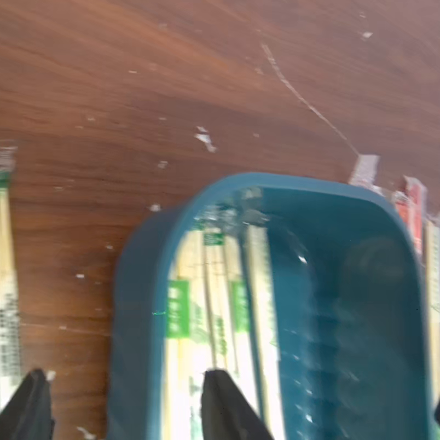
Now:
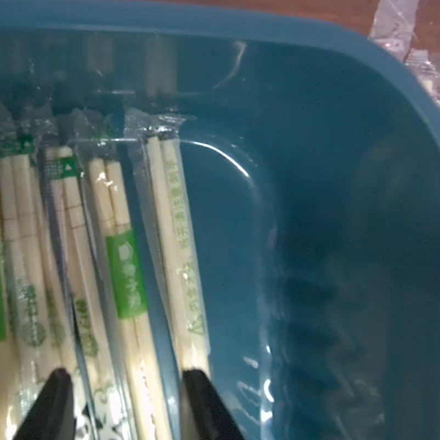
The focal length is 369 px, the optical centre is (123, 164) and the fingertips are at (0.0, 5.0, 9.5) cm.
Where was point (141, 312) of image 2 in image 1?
[246, 329]
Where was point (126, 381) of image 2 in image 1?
[239, 371]
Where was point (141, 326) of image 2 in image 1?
[245, 338]
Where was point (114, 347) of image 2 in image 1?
[235, 349]
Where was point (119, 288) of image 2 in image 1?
[237, 313]
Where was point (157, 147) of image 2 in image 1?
[255, 231]
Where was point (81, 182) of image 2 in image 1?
[222, 248]
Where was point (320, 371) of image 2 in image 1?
[331, 369]
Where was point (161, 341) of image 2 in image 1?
[254, 349]
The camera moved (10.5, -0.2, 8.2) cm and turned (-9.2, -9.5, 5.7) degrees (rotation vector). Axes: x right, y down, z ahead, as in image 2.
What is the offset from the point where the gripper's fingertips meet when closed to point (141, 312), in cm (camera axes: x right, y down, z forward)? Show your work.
In image 1: (246, 329)
Lens distortion: small
Without the rotation = (246, 329) rotated by (9.2, 9.5, -5.7) degrees = (323, 255)
Shift in x = 323 − 141 = 182 px
Pixels from centre = 323 − 123 = 200 px
Depth = (focal length × move right − pixels from centre × move ahead) / shift = (369 × 10.5 − 200 × 8.2) / 182 = (3874.5 − 1640) / 182 = 2234.5 / 182 = 12.3 cm
Right of the camera ≈ 0.6 cm
Down from the camera ≈ 4.6 cm
From the fingertips = (right, down, depth) − fingertips = (0.6, 4.6, 12.3) − (0.0, 5.0, 9.5) = (0.6, -0.4, 2.8) cm
If I closed now, would that point be between the fingertips? no
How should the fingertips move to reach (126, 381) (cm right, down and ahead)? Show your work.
In image 1: (239, 371)
Lens distortion: small
Without the rotation = (239, 371) rotated by (9.2, 9.5, -5.7) degrees = (317, 295)
Shift in x = 317 − 126 = 191 px
Pixels from centre = 317 − 123 = 194 px
Depth = (focal length × move right − pixels from centre × move ahead) / shift = (369 × 10.5 − 194 × 8.2) / 191 = (3874.5 − 1590.8) / 191 = 2283.7 / 191 = 12.0 cm
Right of the camera ≈ 0.1 cm
Down from the camera ≈ 6.6 cm
From the fingertips = (right, down, depth) − fingertips = (0.1, 6.6, 12.0) − (0.0, 5.0, 9.5) = (0.1, 1.6, 2.5) cm
If I closed now, would that point be between the fingertips? no
